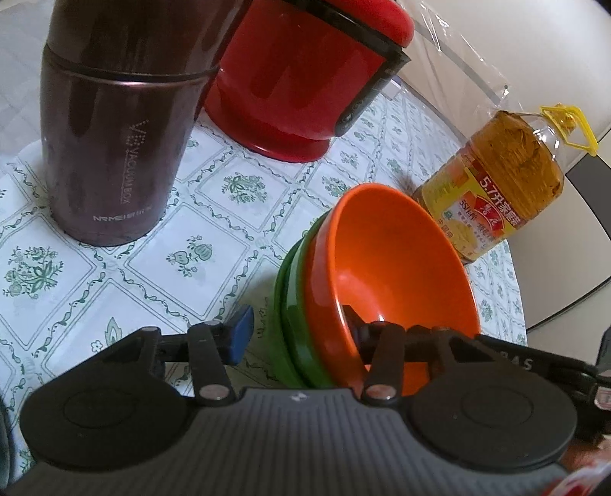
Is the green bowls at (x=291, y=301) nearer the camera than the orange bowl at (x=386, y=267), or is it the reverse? The green bowls.
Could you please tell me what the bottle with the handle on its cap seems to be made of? Clear plastic
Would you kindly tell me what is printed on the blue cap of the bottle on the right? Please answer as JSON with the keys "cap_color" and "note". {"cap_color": "yellow", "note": "The bottle's cap is yellow rather than blue, and no print can be made out on it."}
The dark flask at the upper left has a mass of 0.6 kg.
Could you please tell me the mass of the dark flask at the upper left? 0.6 kg
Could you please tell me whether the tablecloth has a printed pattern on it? Yes, the tablecloth has a printed pattern of leafy plants and lines.
